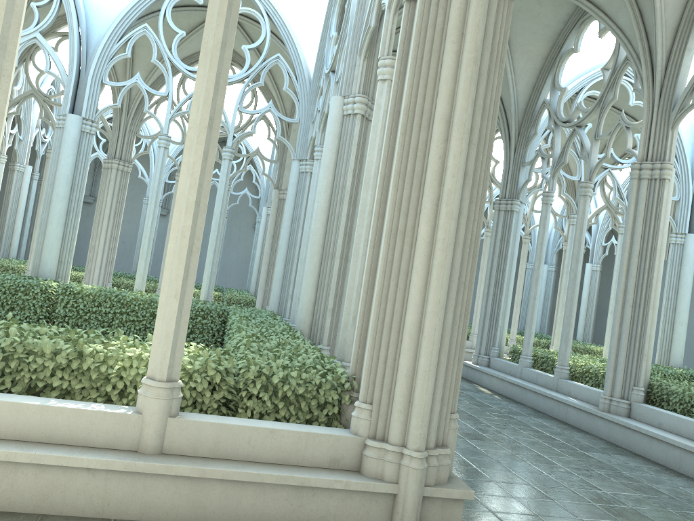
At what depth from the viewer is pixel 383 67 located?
6432 millimetres

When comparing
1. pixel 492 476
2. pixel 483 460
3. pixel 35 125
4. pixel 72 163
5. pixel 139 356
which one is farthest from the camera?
pixel 35 125

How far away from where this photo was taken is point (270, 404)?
169 inches

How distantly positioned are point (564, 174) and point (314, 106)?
19.4 ft

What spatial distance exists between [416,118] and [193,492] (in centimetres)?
282

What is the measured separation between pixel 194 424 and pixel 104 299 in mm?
7730

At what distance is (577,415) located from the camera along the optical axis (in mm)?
9225

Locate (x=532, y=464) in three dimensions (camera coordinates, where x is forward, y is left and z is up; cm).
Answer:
(643, -198, -218)

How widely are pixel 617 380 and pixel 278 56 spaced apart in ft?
29.0

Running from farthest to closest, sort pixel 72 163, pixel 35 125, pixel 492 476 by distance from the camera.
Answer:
1. pixel 35 125
2. pixel 72 163
3. pixel 492 476

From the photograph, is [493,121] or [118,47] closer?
[493,121]

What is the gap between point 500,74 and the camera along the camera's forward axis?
4.34 metres

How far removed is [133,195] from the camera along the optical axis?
2834cm

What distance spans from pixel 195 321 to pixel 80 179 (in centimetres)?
360

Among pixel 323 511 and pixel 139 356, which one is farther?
pixel 139 356

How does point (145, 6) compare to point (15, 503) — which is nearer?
point (15, 503)

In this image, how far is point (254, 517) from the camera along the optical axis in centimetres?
372

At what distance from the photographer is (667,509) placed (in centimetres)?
549

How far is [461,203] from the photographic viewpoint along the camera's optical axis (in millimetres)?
4054

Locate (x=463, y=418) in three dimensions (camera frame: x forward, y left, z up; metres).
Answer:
(8.47, -1.64, -2.23)

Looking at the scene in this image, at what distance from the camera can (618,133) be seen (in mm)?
17622

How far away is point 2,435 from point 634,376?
26.2ft

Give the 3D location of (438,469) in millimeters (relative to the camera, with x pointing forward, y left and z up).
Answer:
(4002, -607, -1392)
